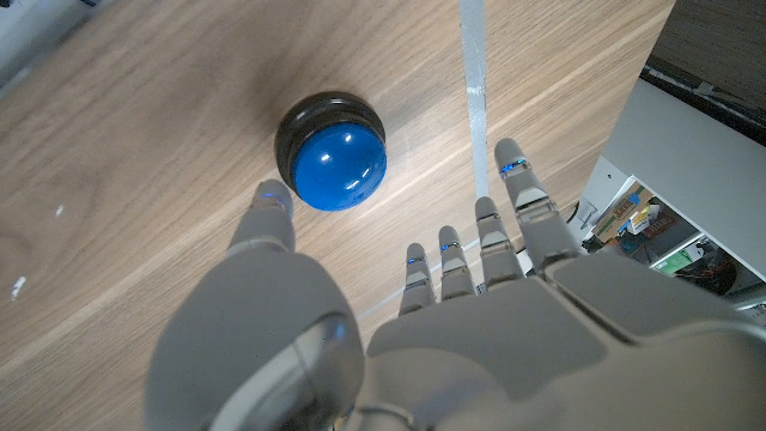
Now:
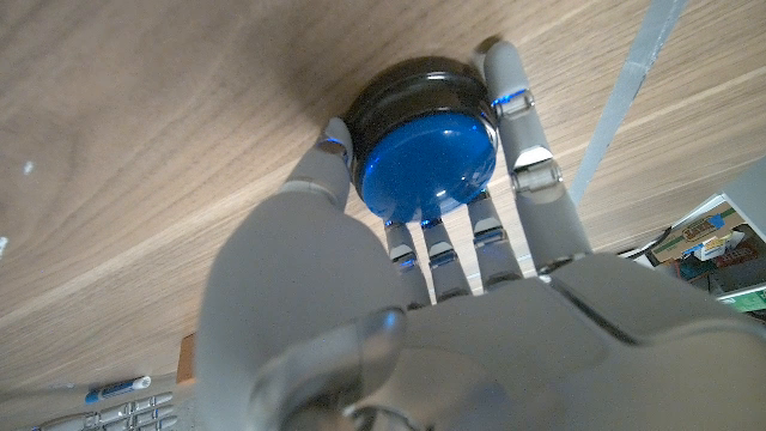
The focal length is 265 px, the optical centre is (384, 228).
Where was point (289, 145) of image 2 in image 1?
[251, 170]
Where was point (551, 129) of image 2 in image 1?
[439, 136]
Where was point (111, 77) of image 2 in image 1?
[130, 138]
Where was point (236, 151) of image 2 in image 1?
[213, 179]
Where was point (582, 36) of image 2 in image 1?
[430, 77]
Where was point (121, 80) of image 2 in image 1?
[136, 140]
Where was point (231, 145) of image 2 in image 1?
[209, 175]
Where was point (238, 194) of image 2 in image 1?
[216, 214]
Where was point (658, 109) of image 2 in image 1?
[508, 114]
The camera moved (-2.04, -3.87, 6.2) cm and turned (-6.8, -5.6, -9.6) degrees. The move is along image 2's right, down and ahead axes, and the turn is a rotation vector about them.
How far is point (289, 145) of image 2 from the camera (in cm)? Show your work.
Same point in image 1: (251, 170)
Lens distortion: small
With the camera's turn undone = (251, 170) rotated by (6.8, 5.6, 9.6) degrees = (291, 120)
Disparity in y = 120 − 145 = -25 px
Pixels from centre = 120 − 228 = -108 px
Depth = (focal length × move down − pixels from centre × move ahead) ÷ disparity = (265 × (-3.87) − (-108) × 6.2) ÷ (-25) = (-1025.55 − (-669.6)) ÷ (-25) = -355.95 ÷ (-25) = 14.2 cm
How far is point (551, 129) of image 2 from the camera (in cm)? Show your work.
Same point in image 1: (439, 136)
Lens distortion: small, but non-square pixels can throw off triangulation
Depth ≈ 18.3 cm
